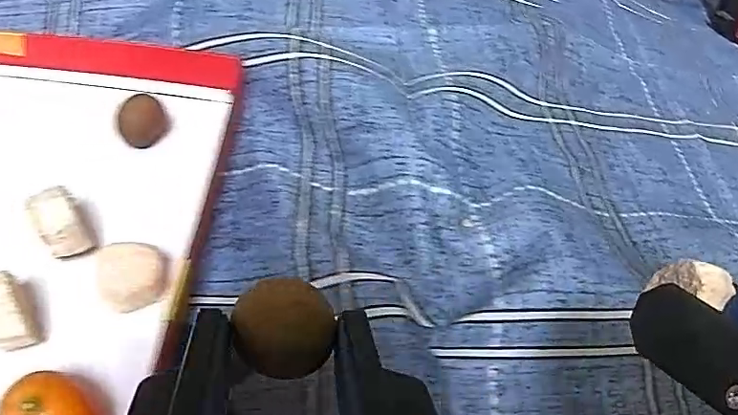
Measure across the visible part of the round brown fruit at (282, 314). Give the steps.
Real size ≈ 2.1 cm
Edge pixels: (282, 277), (282, 380)
Apparent size = 380 - 277 = 103 px
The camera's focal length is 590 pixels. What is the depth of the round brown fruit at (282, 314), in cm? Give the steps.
Distance from the camera = focal length * real size / apparent size = 590 * 2.1 / 103 = 12.0 cm
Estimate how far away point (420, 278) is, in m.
0.207
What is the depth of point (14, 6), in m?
0.319
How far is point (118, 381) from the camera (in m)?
0.175
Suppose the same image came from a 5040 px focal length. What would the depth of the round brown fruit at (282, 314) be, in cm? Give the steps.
Distance from the camera = focal length * real size / apparent size = 5040 * 2.1 / 103 = 102.8 cm
